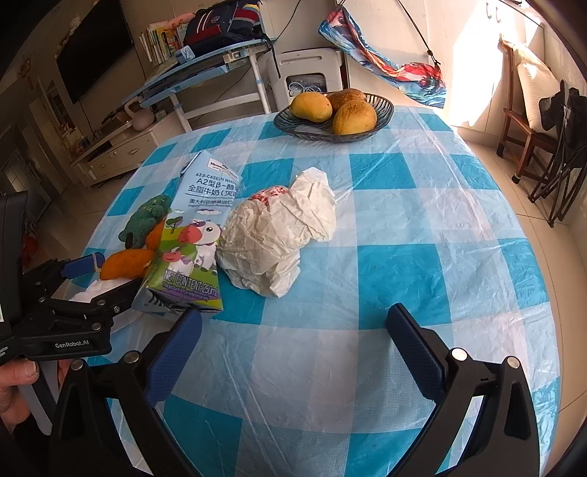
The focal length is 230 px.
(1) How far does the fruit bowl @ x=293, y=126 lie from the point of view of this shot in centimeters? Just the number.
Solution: 26
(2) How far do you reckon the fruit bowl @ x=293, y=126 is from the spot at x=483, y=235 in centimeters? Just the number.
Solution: 24
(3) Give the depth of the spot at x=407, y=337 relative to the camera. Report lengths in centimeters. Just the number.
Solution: 8
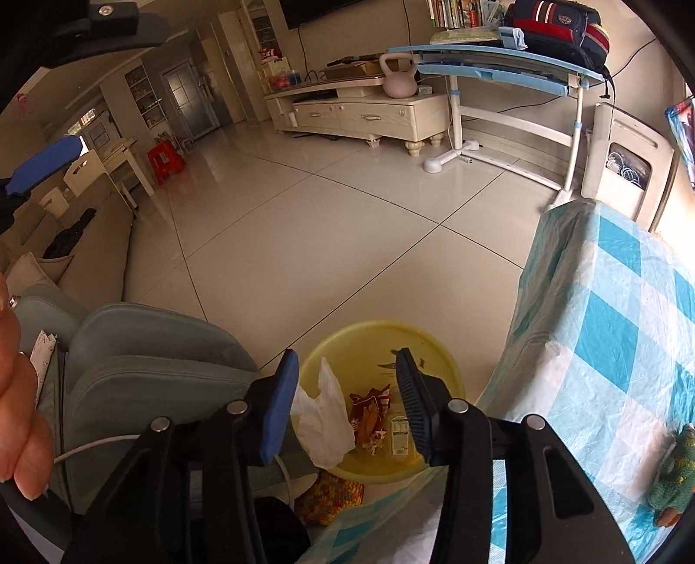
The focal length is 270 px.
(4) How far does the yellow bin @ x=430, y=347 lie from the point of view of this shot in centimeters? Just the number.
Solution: 35
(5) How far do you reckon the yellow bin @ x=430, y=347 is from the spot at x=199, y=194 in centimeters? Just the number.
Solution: 194
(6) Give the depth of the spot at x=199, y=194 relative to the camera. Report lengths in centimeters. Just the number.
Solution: 165
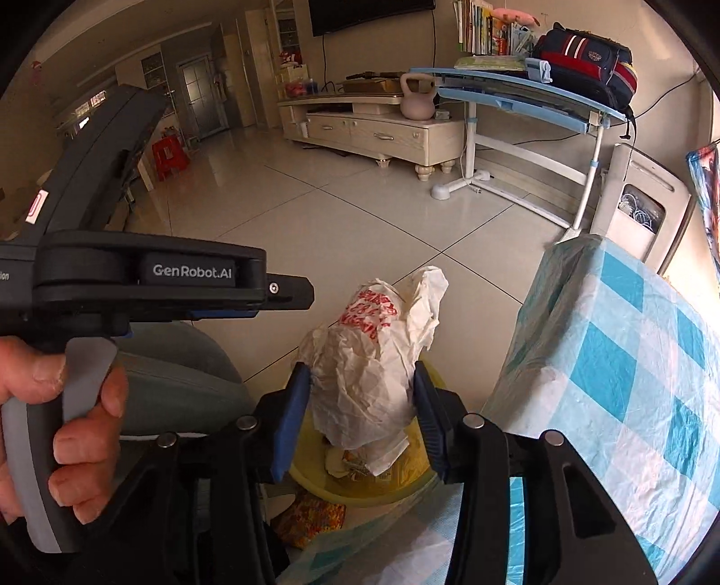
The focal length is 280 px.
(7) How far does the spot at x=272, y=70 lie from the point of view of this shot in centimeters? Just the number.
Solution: 255
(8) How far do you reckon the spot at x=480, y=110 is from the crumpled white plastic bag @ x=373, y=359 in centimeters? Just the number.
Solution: 151
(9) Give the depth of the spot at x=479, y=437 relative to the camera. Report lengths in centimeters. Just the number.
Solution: 7
